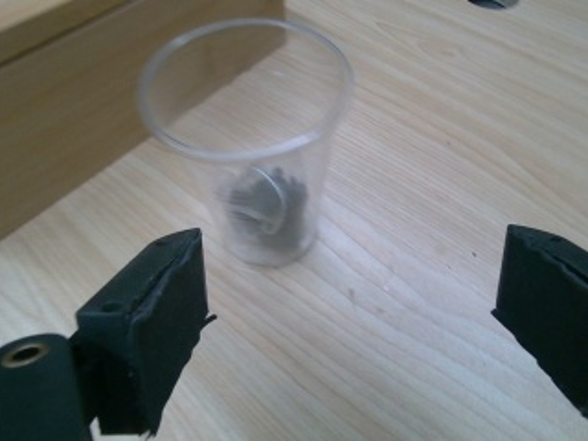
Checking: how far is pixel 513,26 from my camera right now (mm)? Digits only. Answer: 303
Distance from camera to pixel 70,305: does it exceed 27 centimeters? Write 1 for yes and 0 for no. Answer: 0
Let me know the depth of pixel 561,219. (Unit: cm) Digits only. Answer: 20.9
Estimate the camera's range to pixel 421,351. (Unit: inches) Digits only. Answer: 6.9
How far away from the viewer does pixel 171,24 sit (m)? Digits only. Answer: 0.218
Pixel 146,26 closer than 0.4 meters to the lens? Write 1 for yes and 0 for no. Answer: 1
